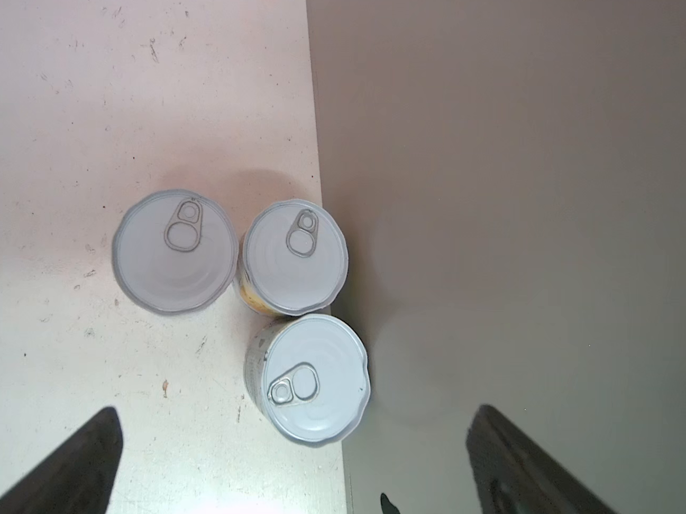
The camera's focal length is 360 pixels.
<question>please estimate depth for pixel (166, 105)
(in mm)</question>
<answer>about 277 millimetres</answer>
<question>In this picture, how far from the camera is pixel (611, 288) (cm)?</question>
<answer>about 12.4 centimetres</answer>
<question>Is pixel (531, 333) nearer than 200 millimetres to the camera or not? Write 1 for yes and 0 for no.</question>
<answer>1</answer>
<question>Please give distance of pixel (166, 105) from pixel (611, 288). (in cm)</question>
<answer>about 30.7 centimetres</answer>
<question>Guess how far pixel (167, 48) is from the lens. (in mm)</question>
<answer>about 285 millimetres</answer>
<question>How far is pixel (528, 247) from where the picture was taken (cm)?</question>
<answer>about 14.8 centimetres</answer>
